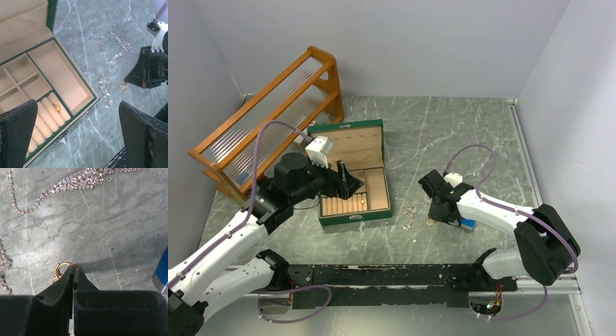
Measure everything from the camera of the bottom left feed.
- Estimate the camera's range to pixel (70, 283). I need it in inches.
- about 4.0 in
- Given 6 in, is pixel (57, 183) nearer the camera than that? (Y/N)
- Y
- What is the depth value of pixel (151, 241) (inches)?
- about 5.4 in
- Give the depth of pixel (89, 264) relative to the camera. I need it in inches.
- about 5.9 in
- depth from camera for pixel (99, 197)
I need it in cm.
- about 12.1 cm
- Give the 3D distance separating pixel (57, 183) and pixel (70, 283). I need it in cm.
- about 7.7 cm
